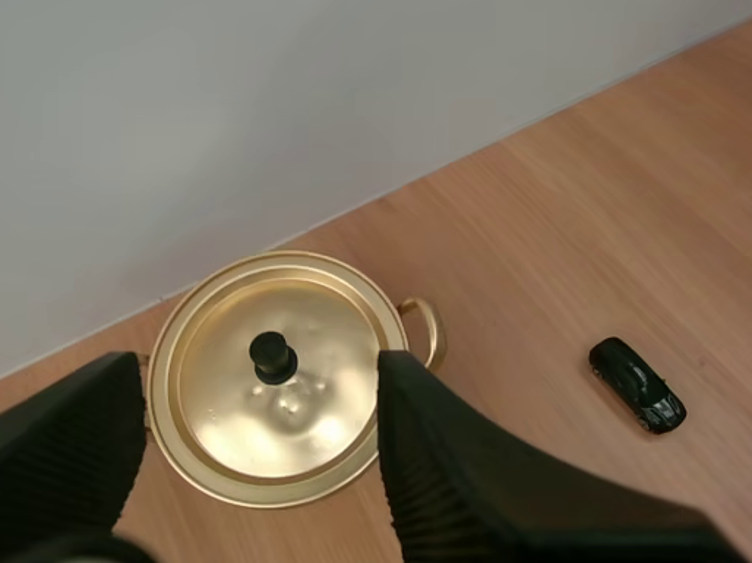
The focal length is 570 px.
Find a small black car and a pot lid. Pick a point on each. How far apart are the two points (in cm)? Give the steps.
Small black car: pixel (638, 385), depth ≈ 37.5 cm
Pot lid: pixel (316, 394), depth ≈ 34.7 cm
Offset across the image ≈ 21.4 cm
Depth offset = 37.5 − 34.7 = 2.8 cm
Straight-line distance = √(offset across the image² + depth offset²) = √(21.4² + 2.8²) = 21.6 cm
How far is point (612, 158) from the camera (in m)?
0.507
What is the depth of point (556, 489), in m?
0.061
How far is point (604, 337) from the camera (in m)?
0.417
